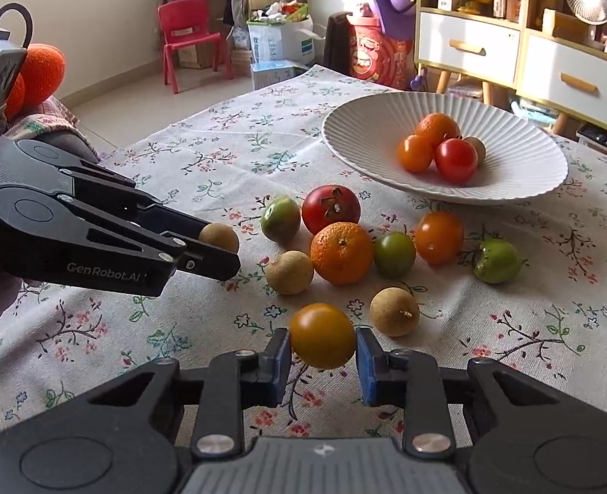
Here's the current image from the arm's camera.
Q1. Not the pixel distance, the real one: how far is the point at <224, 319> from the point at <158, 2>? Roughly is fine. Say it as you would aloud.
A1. two thousand one millimetres

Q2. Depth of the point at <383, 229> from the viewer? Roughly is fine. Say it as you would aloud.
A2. one hundred ninety-five millimetres

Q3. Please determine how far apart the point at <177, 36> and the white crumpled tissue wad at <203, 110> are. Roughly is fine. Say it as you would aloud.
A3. white crumpled tissue wad not visible

